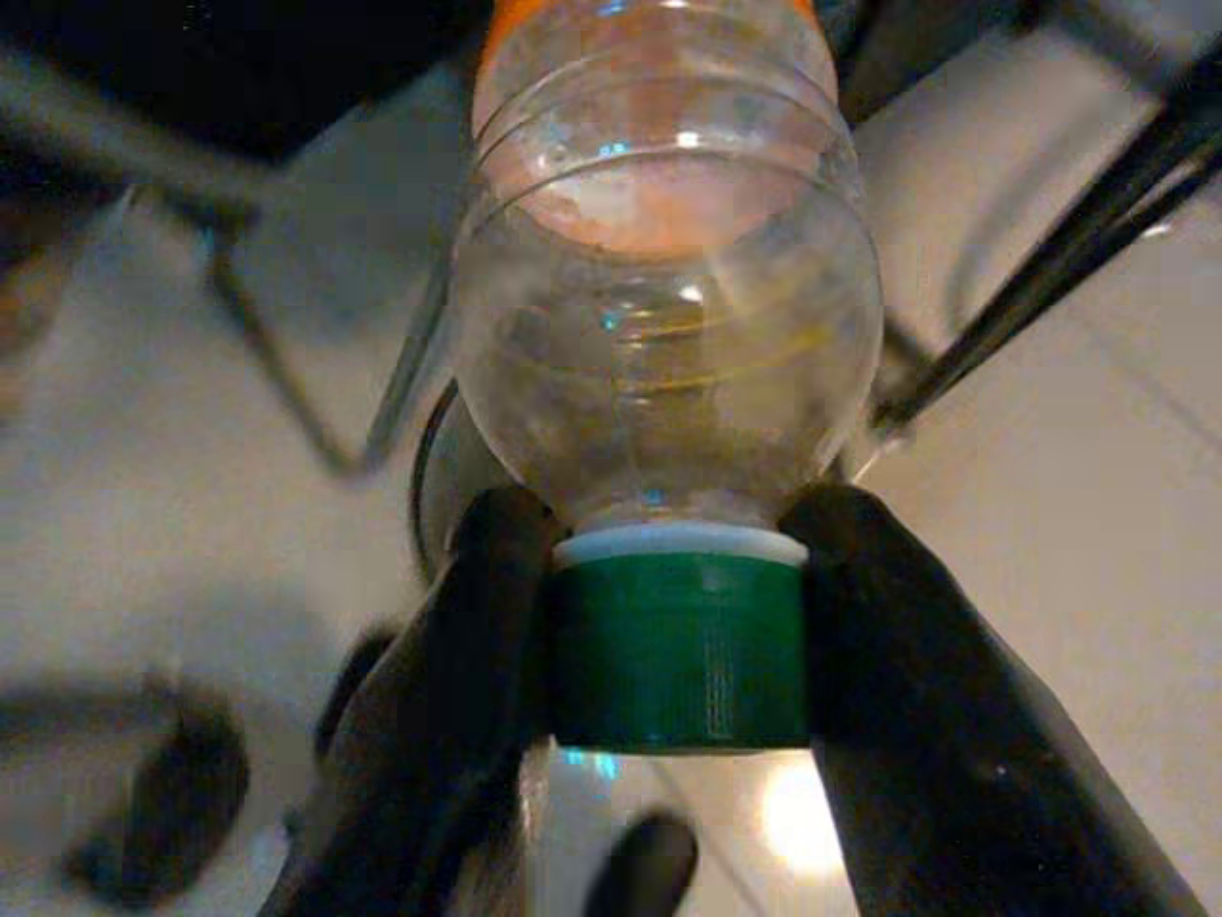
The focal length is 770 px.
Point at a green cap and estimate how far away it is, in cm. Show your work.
Position in the image: (682, 646)
Edge pixels: (672, 524), (674, 753)
Apparent size = √((674 - 672)² + (753 - 524)²) = 229 px
Physical size ≈ 2.1 cm
Depth = focal length · physical size / apparent size = 770 · 2.1 / 229 = 7.1 cm
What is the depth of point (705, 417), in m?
0.09
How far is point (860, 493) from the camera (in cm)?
9.0
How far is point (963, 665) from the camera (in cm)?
6.3
